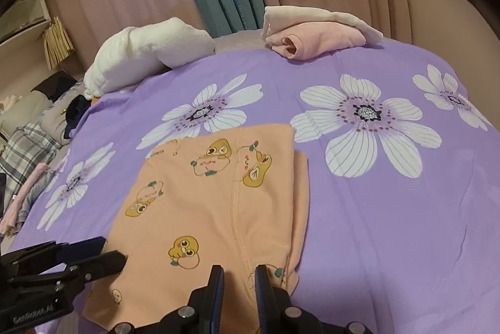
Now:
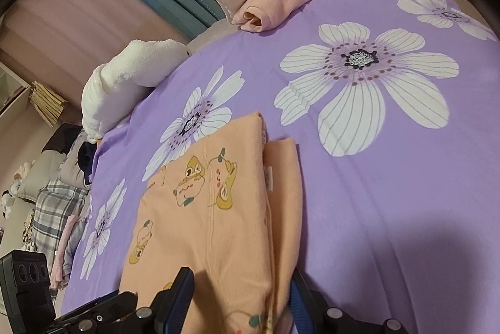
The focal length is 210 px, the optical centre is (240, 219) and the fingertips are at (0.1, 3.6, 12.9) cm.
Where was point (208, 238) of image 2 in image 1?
[233, 205]
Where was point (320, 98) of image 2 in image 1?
[330, 132]
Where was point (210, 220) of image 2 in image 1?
[235, 192]
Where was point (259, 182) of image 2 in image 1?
[291, 175]
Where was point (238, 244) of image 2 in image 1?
[266, 215]
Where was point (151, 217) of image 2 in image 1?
[160, 179]
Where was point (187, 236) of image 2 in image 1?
[206, 200]
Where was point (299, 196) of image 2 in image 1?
[307, 196]
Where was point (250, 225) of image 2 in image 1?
[279, 203]
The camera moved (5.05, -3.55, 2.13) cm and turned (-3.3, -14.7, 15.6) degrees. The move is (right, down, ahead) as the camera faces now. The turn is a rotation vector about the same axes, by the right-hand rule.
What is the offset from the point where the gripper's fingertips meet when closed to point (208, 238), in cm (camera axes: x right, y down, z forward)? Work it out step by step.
Same point in image 1: (233, 205)
Lens distortion: small
Without the rotation = (233, 205) rotated by (3.3, 14.7, -15.6) degrees = (282, 187)
Shift in x = 282 - 208 = 74 px
Pixels from centre = 282 - 240 = 42 px
Depth = (focal length · move right - pixels from centre · move ahead) / shift = (210 · 5.05 - 42 · 2.13) / 74 = (1060.5 - 89.46) / 74 = 971.04 / 74 = 13.1 cm
Right of the camera = (x - centre x) · depth / focal length = (208 - 240) · 13.1 / 210 = -2.0 cm
Down from the camera = (y - centre y) · depth / focal length = (238 - 219) · 13.1 / 210 = 1.2 cm
From the fingertips = (right, down, depth) - fingertips = (-2.0, 1.2, 13.1) - (0.1, 3.6, 12.9) = (-2.1, -2.4, 0.2) cm
Would the fingertips close on that exact spot? no
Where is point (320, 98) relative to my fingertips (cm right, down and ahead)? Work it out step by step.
Same point in image 1: (330, 132)
Lens distortion: significant, but it mostly cancels in the depth
Without the rotation = (330, 132) rotated by (3.3, 14.7, -15.6) degrees = (371, 70)
Shift in x = 371 - 320 = 51 px
Pixels from centre = 371 - 240 = 131 px
Depth = (focal length · move right - pixels from centre · move ahead) / shift = (210 · 5.05 - 131 · 2.13) / 51 = (1060.5 - 279.03) / 51 = 781.47 / 51 = 15.3 cm
Right of the camera ≈ 7.0 cm
Down from the camera ≈ -10.6 cm
From the fingertips = (right, down, depth) - fingertips = (7.0, -10.6, 15.3) - (0.1, 3.6, 12.9) = (6.9, -14.2, 2.4) cm
Would the fingertips close on that exact spot? no
